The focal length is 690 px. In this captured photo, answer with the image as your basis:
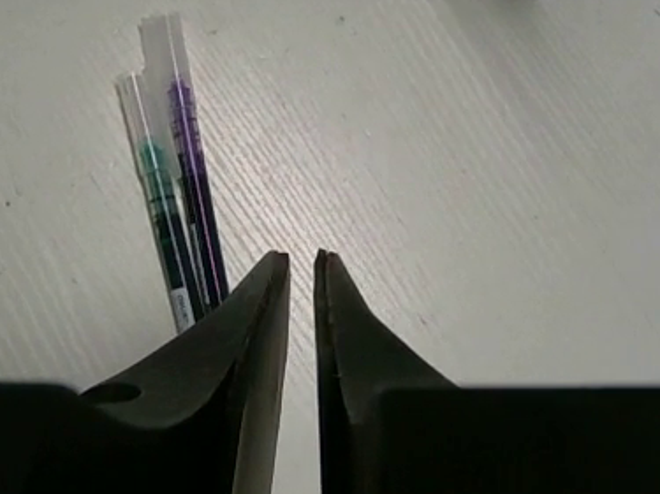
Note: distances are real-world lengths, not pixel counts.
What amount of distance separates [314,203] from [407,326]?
0.198 feet

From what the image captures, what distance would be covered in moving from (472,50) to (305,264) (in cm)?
12.0

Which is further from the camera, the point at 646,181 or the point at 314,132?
the point at 646,181

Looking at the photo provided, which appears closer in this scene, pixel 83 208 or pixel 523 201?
pixel 83 208

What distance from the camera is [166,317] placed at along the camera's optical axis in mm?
253

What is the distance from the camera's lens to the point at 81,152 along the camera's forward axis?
253 mm

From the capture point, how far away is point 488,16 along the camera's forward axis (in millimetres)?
299

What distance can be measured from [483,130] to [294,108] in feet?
0.268

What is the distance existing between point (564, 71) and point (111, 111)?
0.642ft

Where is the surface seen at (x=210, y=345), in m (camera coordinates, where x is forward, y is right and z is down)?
(0.095, -0.016, 0.013)

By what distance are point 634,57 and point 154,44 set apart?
0.217 meters

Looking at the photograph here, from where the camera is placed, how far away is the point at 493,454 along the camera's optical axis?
0.033 meters

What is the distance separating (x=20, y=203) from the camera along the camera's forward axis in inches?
9.67

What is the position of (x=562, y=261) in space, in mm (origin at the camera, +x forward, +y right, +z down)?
(292, 98, 6)

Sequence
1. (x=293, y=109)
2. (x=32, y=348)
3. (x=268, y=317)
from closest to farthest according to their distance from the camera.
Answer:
(x=268, y=317) < (x=32, y=348) < (x=293, y=109)

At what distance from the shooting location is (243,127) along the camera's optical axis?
26.8 cm

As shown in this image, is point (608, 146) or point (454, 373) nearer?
point (454, 373)

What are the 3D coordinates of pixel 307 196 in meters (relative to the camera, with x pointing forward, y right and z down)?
(0.270, -0.009, -0.020)

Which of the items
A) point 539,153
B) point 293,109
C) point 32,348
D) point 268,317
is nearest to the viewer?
point 268,317

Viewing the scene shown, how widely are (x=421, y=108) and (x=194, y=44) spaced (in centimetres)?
9.6

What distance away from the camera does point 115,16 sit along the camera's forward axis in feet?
0.857

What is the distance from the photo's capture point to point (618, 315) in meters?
0.295

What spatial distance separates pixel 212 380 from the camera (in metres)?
0.082
